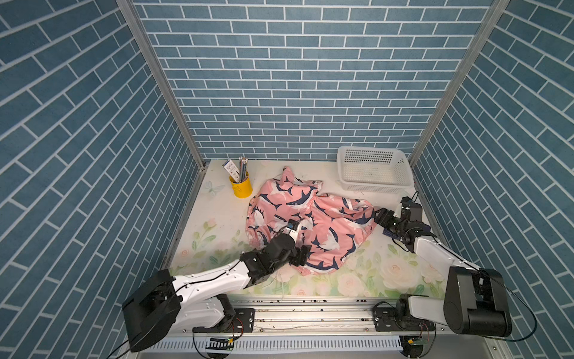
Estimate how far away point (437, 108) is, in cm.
100.1
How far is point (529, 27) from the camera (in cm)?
63.1
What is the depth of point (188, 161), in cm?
114.0
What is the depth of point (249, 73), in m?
0.884
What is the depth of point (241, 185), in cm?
100.9
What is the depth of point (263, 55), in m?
0.837
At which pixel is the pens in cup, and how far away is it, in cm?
(243, 161), 99.8 cm
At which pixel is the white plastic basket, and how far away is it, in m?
(366, 169), 1.214 m
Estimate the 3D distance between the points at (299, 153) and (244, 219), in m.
0.465
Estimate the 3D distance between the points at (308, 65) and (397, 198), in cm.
73.3
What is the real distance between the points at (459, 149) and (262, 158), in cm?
92.7
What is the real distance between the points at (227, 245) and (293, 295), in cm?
34.0
